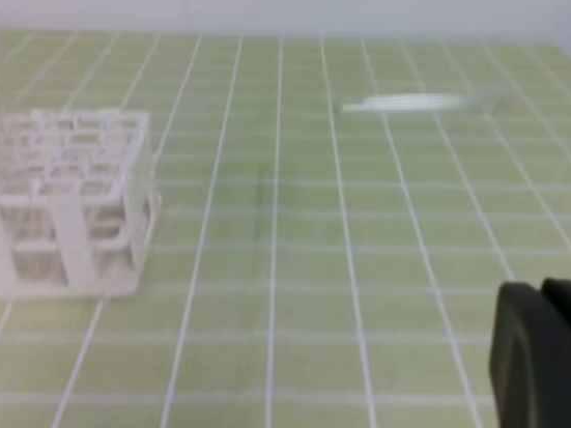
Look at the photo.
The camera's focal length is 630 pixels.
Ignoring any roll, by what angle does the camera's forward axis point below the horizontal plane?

34 degrees

